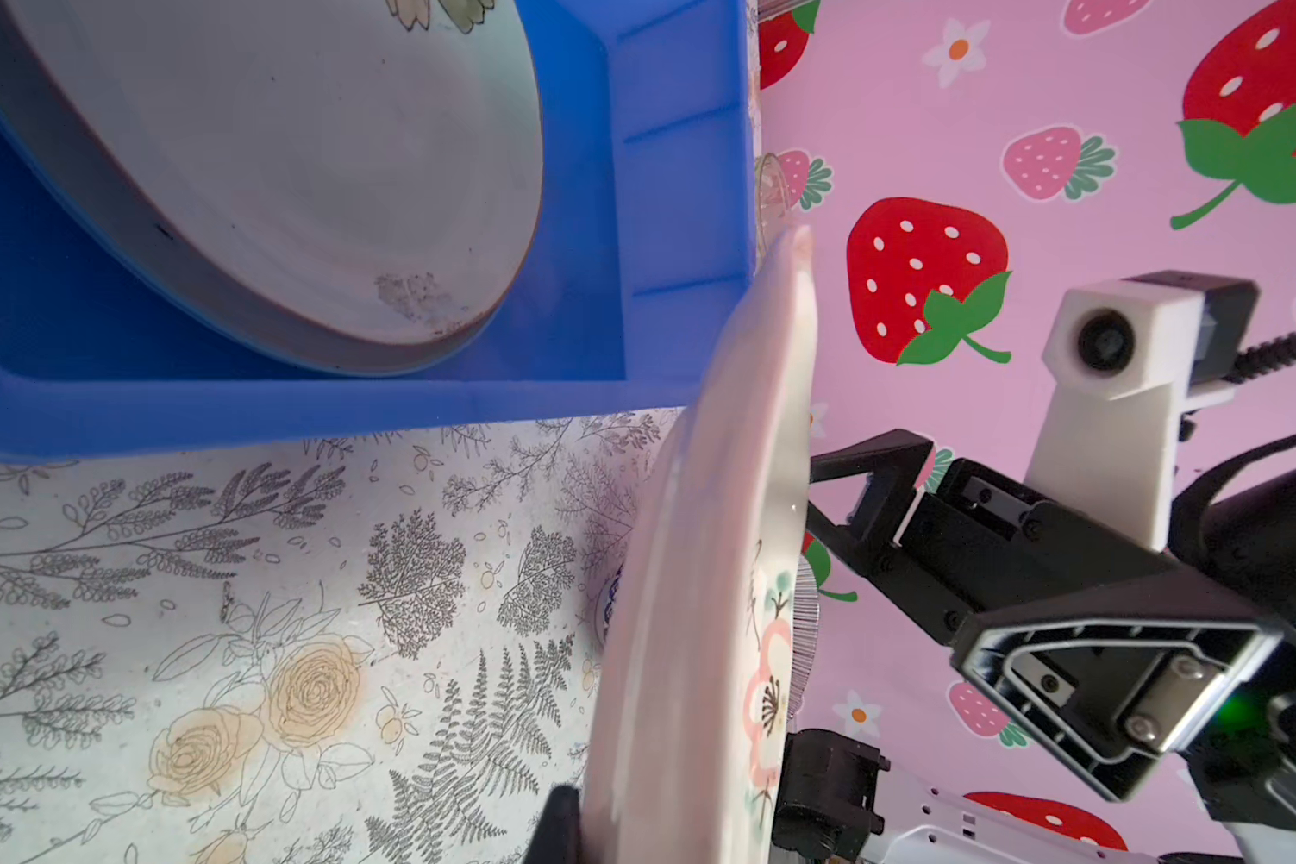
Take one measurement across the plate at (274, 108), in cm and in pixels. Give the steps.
True span ≈ 18.7 cm
Opposite edges: (28, 157), (542, 157)
Span in the image = 542 - 28 = 514 px
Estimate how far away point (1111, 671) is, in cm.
17.4
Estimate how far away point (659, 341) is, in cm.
40.1
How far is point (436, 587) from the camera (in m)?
0.283
